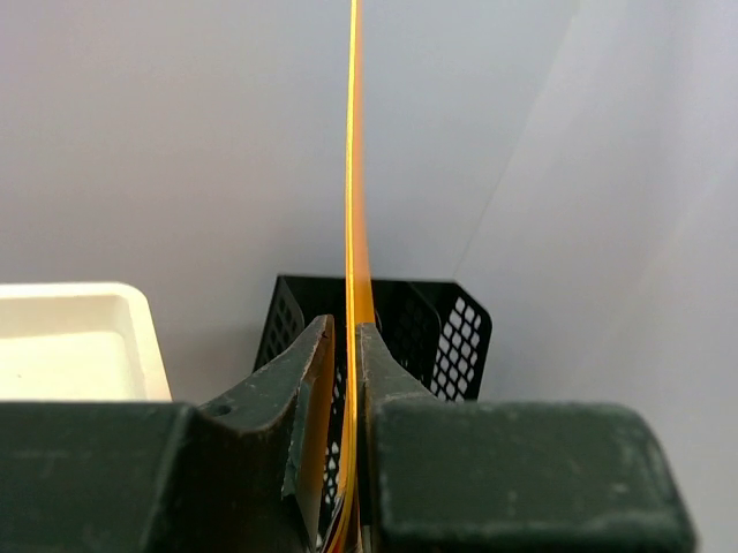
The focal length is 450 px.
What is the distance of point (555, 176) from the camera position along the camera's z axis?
611 mm

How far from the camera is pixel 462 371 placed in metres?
0.581

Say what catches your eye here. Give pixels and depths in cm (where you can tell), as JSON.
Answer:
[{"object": "folder", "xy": [352, 173]}, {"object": "organizer", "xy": [456, 334], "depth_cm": 59.3}]

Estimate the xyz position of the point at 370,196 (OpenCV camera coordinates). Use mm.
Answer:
(13, -104, 558)

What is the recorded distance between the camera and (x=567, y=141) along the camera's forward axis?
1.951 ft

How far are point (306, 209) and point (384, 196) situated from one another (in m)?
0.112

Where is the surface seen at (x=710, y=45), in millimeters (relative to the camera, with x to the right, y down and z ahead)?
(374, -251, 478)

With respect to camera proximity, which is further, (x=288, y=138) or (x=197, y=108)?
(x=288, y=138)

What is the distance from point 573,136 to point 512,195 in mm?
112

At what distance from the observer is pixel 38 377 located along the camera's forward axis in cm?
30.8

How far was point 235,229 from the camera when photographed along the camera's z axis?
0.476 metres

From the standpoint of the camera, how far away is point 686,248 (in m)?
0.500

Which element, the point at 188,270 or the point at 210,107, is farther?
the point at 188,270

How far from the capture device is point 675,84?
50.2 centimetres

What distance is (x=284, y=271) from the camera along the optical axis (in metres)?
0.545

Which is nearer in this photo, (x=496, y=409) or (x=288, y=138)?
(x=496, y=409)

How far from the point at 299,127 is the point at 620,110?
393 millimetres

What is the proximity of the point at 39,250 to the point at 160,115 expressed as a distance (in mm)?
153
